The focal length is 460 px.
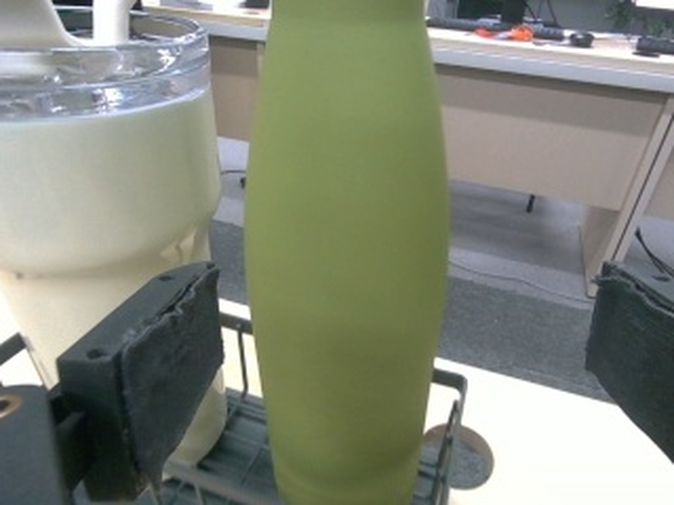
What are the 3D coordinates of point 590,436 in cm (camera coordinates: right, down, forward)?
(18.2, 13.2, 31.7)

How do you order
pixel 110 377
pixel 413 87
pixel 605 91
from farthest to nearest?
pixel 605 91 → pixel 413 87 → pixel 110 377

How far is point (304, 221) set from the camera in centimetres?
12.3

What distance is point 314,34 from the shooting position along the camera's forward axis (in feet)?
0.352

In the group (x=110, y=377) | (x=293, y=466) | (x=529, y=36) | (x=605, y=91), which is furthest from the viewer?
(x=529, y=36)

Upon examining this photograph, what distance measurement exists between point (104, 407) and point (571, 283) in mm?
1725

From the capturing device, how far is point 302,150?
0.117 meters

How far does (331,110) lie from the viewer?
0.364 feet

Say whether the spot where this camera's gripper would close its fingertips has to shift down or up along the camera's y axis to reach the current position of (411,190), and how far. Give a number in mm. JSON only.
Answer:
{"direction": "up", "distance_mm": 23}

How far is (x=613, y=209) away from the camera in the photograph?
4.382ft

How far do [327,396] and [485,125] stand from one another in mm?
1354

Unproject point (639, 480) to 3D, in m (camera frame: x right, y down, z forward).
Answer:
(0.198, 0.150, 0.288)

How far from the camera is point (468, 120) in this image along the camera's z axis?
1.366m

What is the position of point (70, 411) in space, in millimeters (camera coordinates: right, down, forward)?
(-38, 22, 66)

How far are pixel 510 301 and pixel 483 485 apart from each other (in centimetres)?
126.6

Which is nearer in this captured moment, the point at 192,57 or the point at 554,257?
the point at 192,57

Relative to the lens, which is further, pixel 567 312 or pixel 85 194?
pixel 567 312

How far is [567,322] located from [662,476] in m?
1.204

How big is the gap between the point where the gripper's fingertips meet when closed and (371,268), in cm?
1.5

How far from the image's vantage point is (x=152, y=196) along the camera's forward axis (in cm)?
15.3

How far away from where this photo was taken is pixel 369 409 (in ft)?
0.503

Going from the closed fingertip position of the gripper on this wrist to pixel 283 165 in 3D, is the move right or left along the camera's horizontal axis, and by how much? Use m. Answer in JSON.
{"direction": "left", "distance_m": 0.029}

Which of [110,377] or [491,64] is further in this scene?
[491,64]

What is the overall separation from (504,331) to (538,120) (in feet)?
2.046

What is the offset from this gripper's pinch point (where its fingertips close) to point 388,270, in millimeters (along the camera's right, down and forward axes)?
(0, -2, 16)

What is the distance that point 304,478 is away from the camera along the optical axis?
17.9cm

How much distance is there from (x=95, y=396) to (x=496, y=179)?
1.488m
